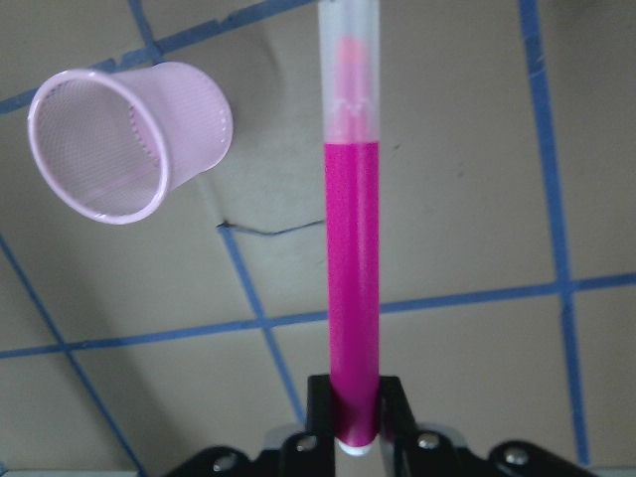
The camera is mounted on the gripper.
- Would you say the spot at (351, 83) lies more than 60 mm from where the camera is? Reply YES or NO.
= YES
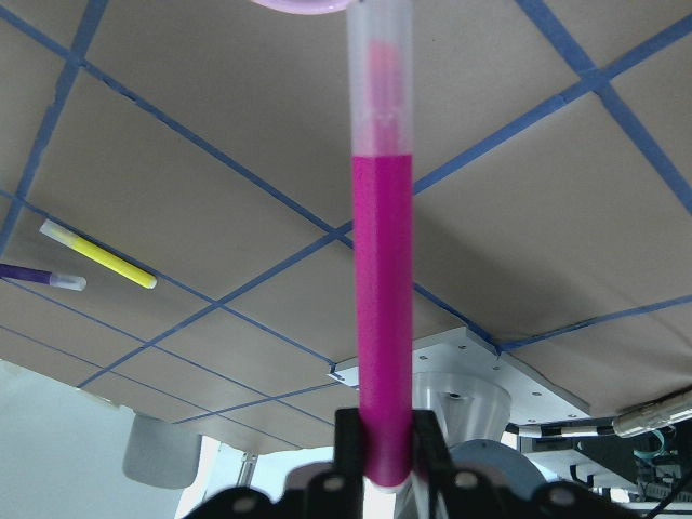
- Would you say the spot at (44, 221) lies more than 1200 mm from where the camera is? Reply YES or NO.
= NO
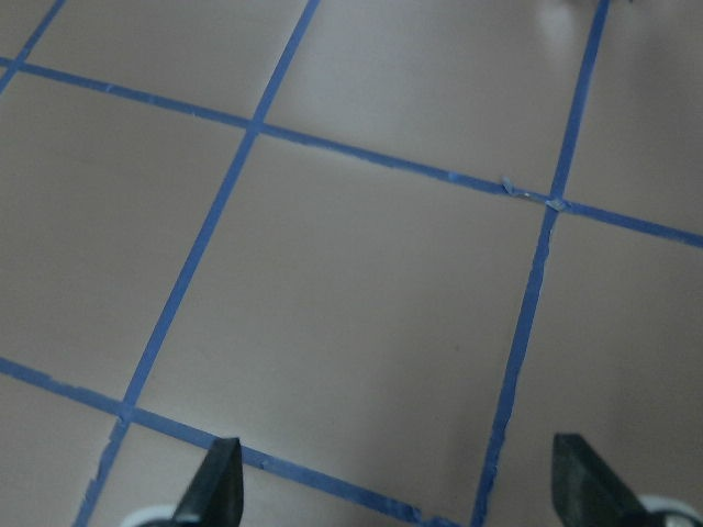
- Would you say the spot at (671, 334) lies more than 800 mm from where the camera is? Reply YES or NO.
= NO
